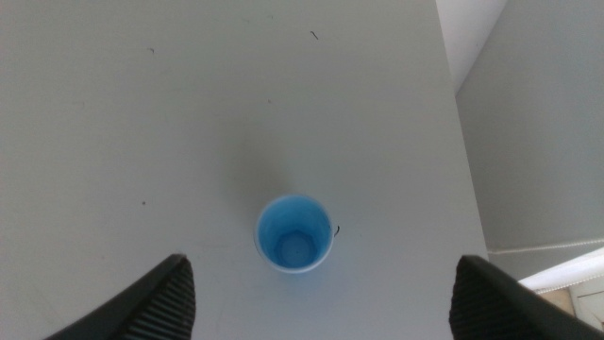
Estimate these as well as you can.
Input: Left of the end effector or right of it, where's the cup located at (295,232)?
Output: left
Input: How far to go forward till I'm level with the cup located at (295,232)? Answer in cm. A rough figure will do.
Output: 30
